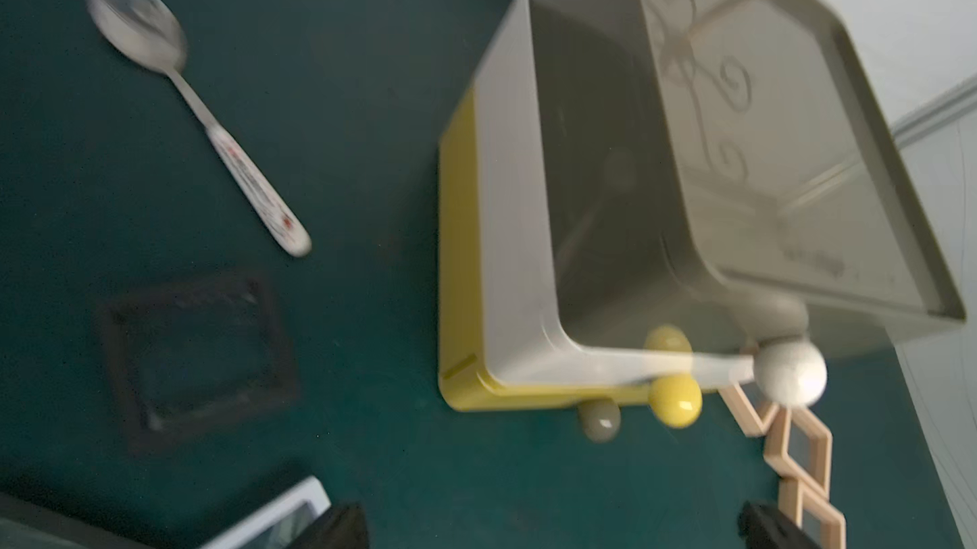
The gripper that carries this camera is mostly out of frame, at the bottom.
Among the white ball knob at (788, 359) and the yellow knob at (675, 390), the end effector's fingertips are closer to the white ball knob.
The alignment correction needed for the spoon at (135, 21) in the gripper's frame is 9 inches to the left and 4 inches up.
The camera sees the spoon at (135, 21) at a depth of 10 inches.
